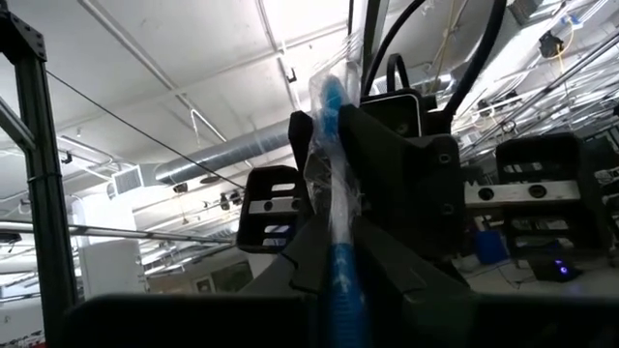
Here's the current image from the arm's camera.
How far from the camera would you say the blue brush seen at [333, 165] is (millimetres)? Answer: Maybe 112 mm.
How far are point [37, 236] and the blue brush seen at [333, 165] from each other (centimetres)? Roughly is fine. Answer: Just about 56 cm.
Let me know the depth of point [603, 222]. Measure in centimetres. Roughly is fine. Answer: The depth is 13 cm.
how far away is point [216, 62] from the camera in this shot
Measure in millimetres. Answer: Maybe 2775 mm.
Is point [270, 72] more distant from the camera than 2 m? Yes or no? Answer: yes
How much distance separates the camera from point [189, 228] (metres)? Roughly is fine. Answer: Roughly 5.29 m from the viewpoint.
